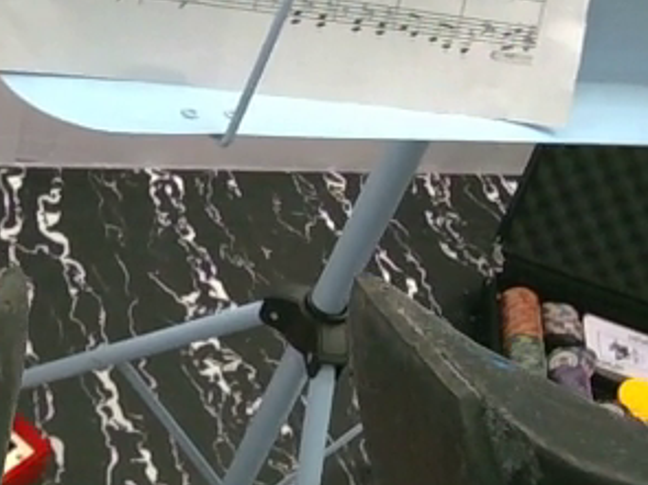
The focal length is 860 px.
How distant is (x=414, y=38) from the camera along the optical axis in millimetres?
283

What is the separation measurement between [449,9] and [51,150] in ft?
2.219

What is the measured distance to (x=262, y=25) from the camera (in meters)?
0.260

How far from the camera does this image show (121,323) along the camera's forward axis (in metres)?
0.766

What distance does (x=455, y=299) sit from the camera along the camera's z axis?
3.123 ft

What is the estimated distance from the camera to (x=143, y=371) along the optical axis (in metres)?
0.736

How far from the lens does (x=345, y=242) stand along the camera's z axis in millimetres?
448

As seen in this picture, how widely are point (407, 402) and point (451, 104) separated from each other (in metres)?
0.199

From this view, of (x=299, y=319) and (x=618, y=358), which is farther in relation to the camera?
(x=618, y=358)

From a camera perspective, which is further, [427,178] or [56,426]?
[427,178]

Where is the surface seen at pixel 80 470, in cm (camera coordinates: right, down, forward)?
(-18.7, 17.5, 64.9)

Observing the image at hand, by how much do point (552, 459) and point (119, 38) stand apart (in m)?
0.201

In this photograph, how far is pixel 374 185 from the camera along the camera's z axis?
1.386ft

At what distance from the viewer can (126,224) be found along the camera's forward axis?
0.858 metres

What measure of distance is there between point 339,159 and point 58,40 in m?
0.800

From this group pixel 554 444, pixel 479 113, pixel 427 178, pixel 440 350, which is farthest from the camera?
pixel 427 178

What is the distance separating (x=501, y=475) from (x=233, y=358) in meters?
0.713

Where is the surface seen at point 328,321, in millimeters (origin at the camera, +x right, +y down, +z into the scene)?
(1, 42, 472)

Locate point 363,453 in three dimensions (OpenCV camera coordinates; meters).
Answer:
(0.031, 0.179, 0.758)

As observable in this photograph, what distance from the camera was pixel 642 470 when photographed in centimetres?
7.1

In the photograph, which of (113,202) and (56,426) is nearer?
(56,426)

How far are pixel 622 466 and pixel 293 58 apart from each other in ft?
0.696

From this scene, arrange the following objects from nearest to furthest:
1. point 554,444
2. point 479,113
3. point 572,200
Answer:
point 554,444, point 479,113, point 572,200
